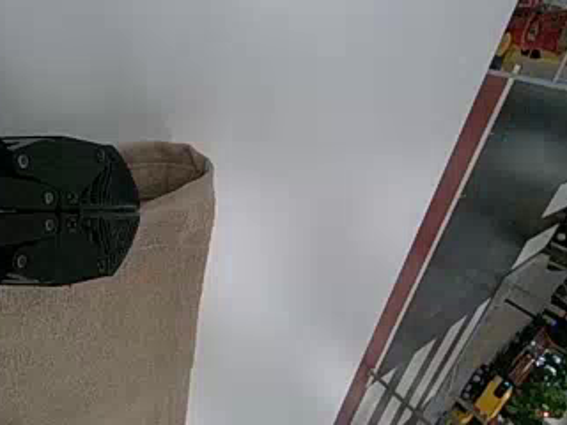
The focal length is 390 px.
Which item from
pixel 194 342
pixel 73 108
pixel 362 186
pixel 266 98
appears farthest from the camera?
pixel 362 186

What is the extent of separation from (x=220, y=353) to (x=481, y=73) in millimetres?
450

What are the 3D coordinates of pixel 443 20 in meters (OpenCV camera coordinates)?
(0.155, -0.187, 0.375)

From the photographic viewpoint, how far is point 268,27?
0.815 ft

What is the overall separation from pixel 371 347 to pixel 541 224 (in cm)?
408.4

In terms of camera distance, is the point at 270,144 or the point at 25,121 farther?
the point at 270,144

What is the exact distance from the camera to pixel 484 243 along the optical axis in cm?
413.9

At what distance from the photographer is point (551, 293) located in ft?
29.170

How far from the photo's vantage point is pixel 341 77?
0.316m

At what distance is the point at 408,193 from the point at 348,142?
0.574 ft

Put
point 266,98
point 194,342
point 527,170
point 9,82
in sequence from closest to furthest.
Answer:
point 9,82 < point 266,98 < point 194,342 < point 527,170

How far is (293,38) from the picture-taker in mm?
265

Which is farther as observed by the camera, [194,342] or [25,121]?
[194,342]

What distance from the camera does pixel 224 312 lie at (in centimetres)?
36.0

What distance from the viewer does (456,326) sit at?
5077mm

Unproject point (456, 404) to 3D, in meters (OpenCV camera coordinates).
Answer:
(3.289, 3.671, 7.411)

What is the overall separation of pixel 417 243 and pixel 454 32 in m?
2.700

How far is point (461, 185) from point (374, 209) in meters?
2.756

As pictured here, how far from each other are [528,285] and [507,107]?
18.390 ft

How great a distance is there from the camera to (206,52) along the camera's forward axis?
0.748 ft

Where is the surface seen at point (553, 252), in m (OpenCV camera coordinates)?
(5.030, 0.744, 7.301)

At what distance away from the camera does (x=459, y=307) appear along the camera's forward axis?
15.326 feet

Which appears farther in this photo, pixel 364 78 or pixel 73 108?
pixel 364 78
